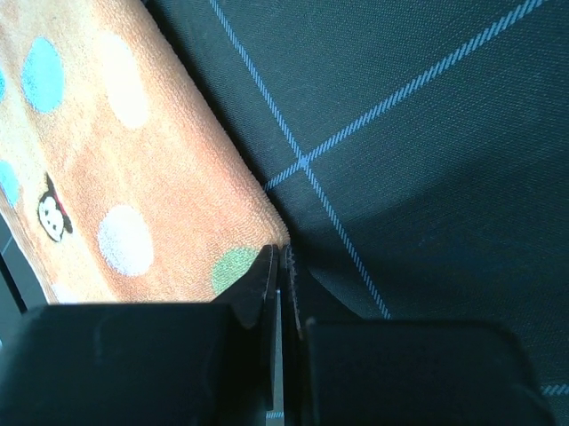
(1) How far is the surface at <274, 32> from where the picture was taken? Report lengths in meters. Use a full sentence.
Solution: The distance from the camera to the surface at <274, 32> is 0.133 meters.
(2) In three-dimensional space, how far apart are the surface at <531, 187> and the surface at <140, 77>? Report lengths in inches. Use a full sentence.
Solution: The distance from the surface at <531, 187> to the surface at <140, 77> is 6.6 inches.
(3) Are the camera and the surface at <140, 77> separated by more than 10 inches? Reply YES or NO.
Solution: NO.
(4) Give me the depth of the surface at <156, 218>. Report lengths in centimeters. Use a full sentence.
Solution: The surface at <156, 218> is at a depth of 19.0 centimeters.
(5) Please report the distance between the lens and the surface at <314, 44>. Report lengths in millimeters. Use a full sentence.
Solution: The surface at <314, 44> sits 126 millimeters from the camera.
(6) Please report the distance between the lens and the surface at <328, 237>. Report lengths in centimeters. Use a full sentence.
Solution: The surface at <328, 237> is at a depth of 14.2 centimeters.
